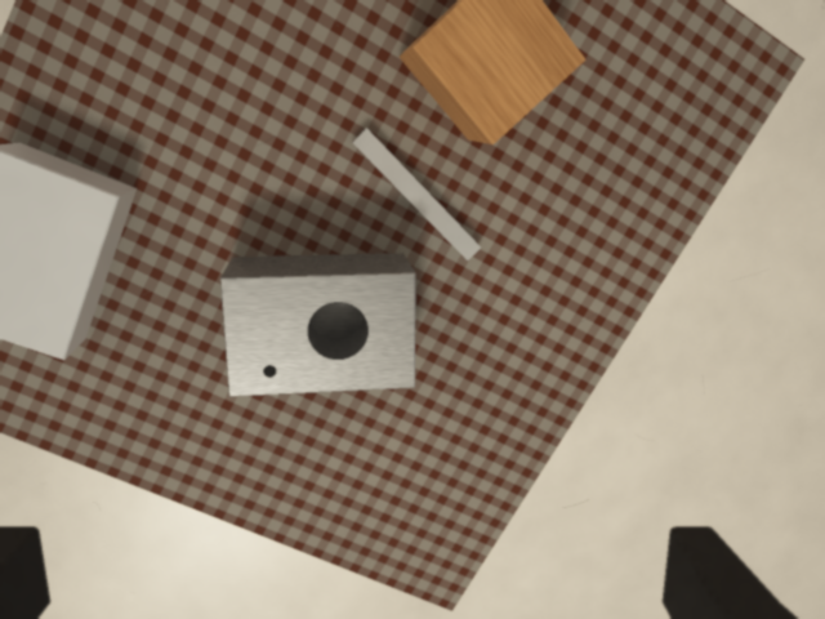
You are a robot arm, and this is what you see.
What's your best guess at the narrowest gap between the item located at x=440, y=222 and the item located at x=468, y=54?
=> 0.04 m
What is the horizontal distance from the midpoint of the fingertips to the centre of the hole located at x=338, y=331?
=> 0.03 m
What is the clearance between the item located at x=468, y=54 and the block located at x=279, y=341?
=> 0.07 m
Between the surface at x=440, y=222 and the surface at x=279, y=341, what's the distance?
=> 0.11 m
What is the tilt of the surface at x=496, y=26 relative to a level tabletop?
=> 0 degrees
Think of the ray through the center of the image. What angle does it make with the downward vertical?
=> 18 degrees
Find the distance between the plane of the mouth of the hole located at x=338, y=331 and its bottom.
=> 0.03 m
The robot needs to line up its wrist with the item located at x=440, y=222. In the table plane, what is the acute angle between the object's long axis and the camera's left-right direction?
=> 46 degrees
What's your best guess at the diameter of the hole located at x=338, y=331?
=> 0.03 m
